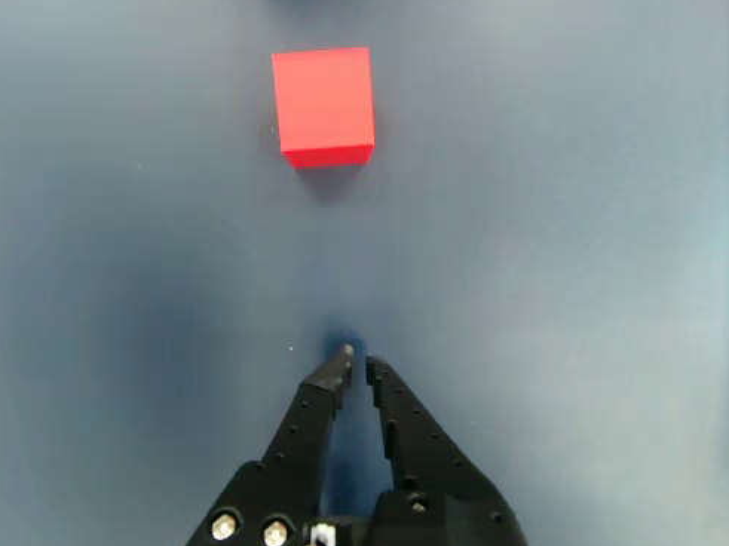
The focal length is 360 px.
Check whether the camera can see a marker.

no

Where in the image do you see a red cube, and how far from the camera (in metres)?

column 324, row 104, 0.112m

